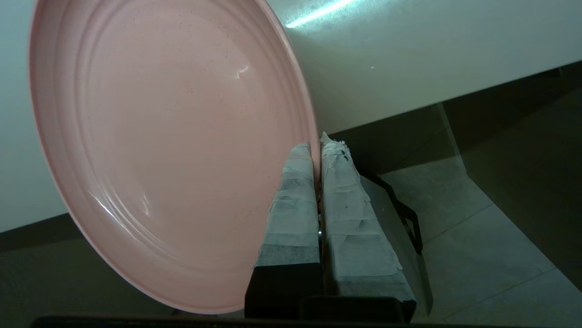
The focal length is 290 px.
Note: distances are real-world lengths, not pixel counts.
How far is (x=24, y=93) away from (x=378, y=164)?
105.0 centimetres

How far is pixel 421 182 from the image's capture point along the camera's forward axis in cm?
112.7

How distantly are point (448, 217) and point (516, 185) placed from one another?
0.613 metres

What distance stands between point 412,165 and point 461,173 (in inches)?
6.98

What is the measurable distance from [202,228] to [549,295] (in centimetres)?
148.7

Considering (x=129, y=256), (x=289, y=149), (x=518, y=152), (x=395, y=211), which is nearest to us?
(x=289, y=149)

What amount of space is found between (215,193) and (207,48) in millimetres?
84

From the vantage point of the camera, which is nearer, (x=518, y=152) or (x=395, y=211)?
(x=518, y=152)

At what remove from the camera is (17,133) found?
340 millimetres

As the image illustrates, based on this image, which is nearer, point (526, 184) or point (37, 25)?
point (37, 25)

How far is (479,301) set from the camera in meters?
1.204

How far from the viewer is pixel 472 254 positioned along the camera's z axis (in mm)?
1154

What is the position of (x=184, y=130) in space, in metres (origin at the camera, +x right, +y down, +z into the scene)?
(-0.065, -0.021, 0.175)

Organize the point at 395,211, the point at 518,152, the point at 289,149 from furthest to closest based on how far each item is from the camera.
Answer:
the point at 395,211, the point at 518,152, the point at 289,149

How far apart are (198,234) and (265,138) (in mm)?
80

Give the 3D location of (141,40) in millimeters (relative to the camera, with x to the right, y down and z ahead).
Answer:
(-85, -70, 161)

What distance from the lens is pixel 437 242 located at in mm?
1180

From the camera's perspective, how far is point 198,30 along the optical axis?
15.0 cm

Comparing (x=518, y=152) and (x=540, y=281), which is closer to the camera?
(x=518, y=152)

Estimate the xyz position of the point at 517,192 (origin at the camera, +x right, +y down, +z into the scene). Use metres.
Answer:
(0.454, 0.055, 0.584)

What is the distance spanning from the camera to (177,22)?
0.152m

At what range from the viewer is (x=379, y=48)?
0.219 metres

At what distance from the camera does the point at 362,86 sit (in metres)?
0.229
